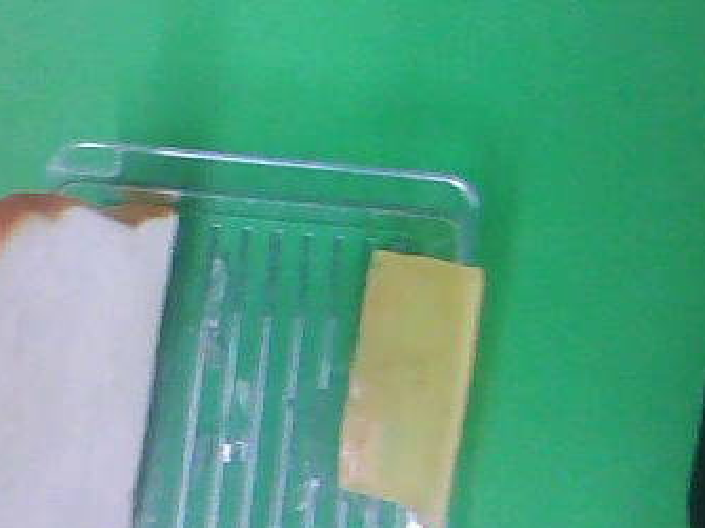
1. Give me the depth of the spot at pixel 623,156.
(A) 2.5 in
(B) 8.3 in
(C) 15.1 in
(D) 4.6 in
(C) 15.1 in
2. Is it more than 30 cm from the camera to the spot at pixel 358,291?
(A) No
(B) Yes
(B) Yes
